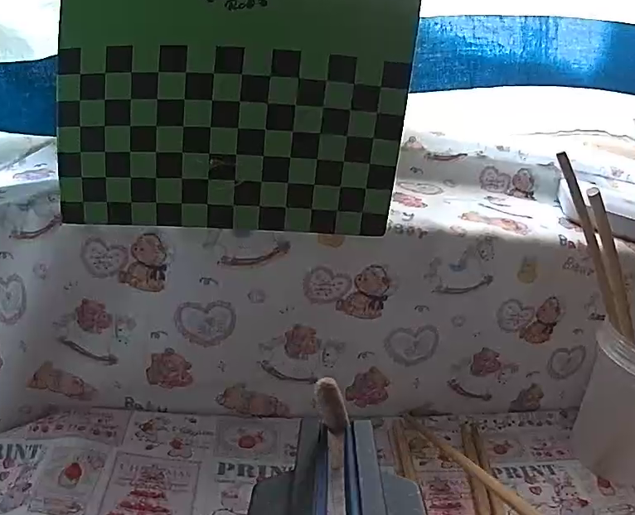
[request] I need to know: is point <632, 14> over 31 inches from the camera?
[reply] No.
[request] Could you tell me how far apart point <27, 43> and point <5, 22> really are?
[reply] The distance of point <27, 43> from point <5, 22> is about 0.9 inches.
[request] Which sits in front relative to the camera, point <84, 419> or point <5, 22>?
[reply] Out of point <84, 419> and point <5, 22>, closest to the camera is point <5, 22>.
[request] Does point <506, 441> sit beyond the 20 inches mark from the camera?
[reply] No.
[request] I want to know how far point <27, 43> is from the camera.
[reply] Seen from the camera, point <27, 43> lies at a depth of 10.6 inches.
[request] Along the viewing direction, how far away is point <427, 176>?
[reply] Point <427, 176> lies at roughly 15.7 inches from the camera.
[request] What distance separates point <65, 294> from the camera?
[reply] From the look of it, point <65, 294> is 11.0 inches from the camera.
